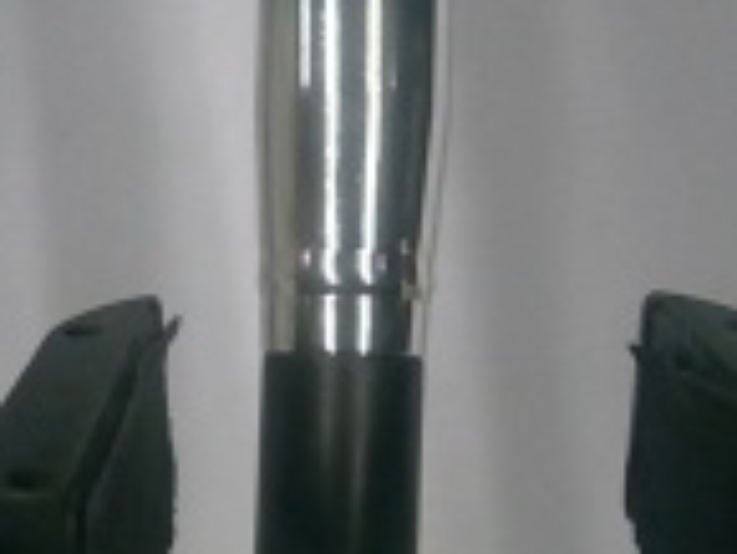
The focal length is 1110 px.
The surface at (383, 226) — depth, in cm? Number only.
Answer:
10.2
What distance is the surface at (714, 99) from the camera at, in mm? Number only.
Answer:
216
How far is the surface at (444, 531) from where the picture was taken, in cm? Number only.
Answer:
20.1
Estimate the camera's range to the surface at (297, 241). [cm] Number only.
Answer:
10.2
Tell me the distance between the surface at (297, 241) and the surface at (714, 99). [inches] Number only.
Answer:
5.5
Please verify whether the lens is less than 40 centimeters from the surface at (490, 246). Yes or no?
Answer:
Yes
